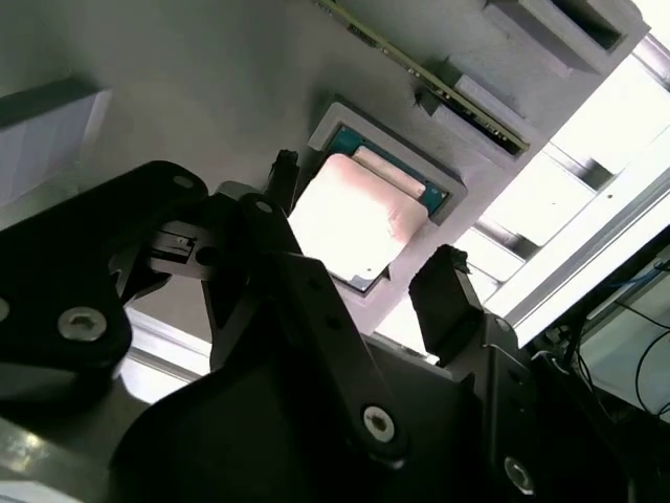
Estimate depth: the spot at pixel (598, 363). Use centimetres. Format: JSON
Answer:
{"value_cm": 119.3}
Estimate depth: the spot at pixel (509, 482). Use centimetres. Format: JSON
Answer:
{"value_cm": 6.3}
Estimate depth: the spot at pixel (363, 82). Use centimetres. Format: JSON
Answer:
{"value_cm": 14.1}
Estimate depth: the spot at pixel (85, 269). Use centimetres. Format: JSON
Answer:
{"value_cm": 7.0}
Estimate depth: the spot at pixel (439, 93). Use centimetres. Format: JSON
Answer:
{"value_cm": 13.1}
